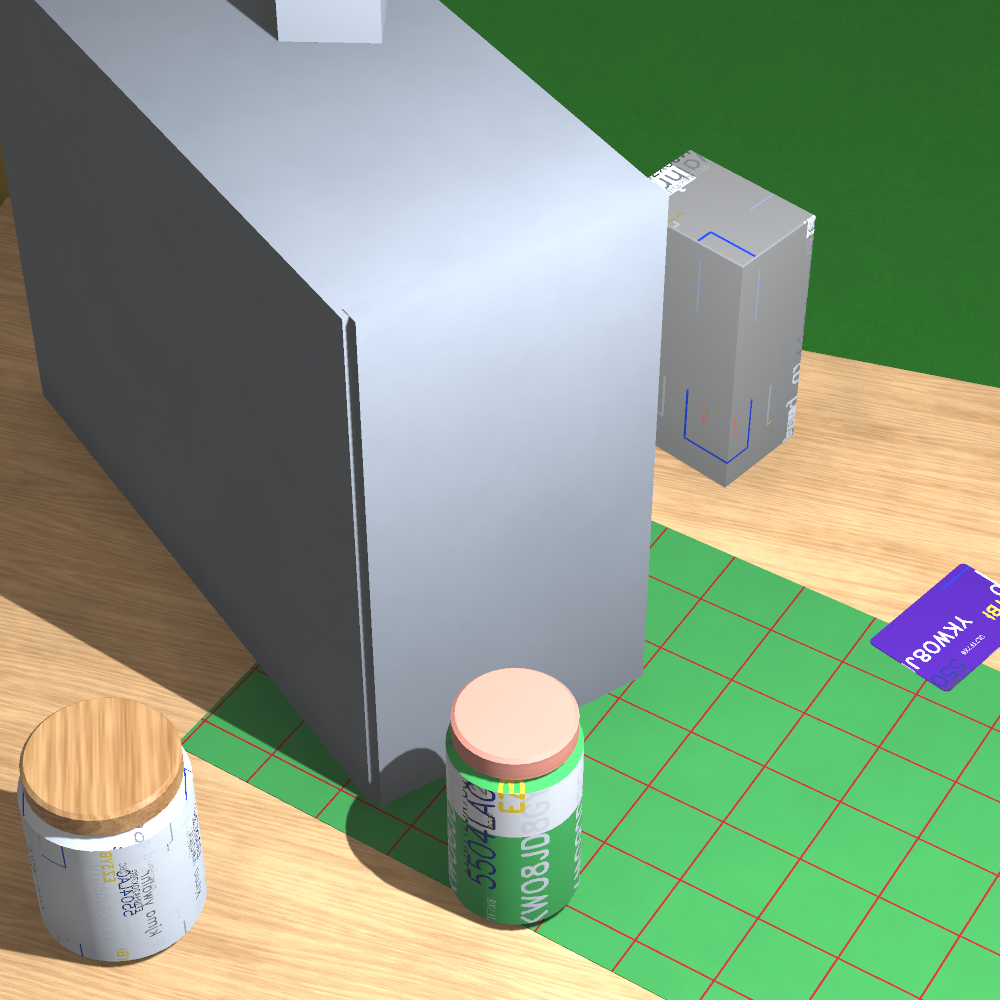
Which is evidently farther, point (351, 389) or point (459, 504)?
point (459, 504)

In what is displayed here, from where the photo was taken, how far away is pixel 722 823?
1.30 metres

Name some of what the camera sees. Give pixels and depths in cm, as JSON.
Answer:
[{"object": "box", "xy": [729, 317], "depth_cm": 140.0}, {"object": "card", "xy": [946, 628], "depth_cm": 139.9}]

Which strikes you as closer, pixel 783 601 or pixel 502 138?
pixel 502 138

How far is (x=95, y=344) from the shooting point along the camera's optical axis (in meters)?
1.41

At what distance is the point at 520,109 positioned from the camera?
1203mm

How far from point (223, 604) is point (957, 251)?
4.847ft

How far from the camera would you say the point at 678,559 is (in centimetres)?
144.0

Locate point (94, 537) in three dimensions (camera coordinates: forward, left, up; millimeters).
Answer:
(1454, 232, -21)

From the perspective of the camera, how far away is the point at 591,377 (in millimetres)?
1199

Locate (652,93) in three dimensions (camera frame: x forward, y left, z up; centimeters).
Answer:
(290.3, -17.4, 46.4)

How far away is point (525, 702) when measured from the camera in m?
1.19

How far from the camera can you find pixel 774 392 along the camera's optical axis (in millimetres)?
1471

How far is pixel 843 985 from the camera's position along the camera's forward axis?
1.23m

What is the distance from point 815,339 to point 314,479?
1.46 m

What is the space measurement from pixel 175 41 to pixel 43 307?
0.895 ft

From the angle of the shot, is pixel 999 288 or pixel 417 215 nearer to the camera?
pixel 417 215

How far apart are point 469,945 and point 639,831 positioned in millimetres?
112
